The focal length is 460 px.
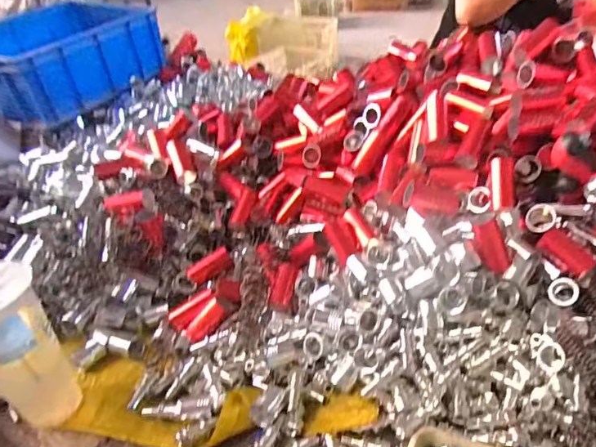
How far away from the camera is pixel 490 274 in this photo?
0.52 meters

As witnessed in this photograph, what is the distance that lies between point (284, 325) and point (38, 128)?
0.74 m

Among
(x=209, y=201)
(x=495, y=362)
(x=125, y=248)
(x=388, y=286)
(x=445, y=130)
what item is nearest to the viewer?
(x=495, y=362)

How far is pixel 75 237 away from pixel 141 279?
0.11m

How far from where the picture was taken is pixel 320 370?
515 millimetres

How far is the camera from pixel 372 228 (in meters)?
0.61

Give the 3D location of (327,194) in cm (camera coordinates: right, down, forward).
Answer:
(4.7, -4.0, 67.6)

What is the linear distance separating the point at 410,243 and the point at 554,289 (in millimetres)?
174

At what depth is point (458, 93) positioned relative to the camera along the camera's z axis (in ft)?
2.10

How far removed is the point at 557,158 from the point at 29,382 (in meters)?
0.64

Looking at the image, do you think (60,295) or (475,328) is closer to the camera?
(475,328)

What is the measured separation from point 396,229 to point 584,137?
241 millimetres

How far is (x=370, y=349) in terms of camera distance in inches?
20.01

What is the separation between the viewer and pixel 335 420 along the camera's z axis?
1.560ft

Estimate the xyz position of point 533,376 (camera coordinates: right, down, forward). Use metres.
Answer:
(0.262, 0.170, 0.473)

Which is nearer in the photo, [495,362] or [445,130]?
[495,362]

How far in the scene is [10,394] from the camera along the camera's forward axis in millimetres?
524

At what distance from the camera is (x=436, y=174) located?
0.61 meters

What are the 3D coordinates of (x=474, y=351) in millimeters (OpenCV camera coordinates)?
(199, 144, 488)

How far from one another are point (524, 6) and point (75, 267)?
4.408ft

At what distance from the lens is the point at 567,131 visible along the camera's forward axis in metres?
0.51

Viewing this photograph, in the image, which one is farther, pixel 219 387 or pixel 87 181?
pixel 87 181

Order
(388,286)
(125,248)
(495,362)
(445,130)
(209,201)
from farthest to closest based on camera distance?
(209,201)
(125,248)
(445,130)
(388,286)
(495,362)
